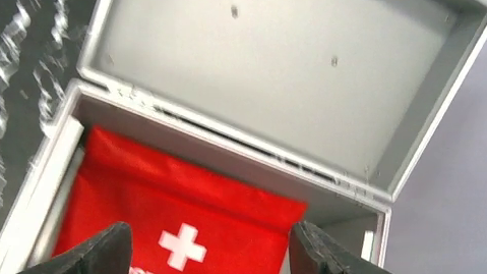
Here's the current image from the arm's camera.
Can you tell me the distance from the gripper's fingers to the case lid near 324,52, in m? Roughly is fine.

0.21 m

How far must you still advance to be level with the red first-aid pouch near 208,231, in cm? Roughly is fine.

9 cm

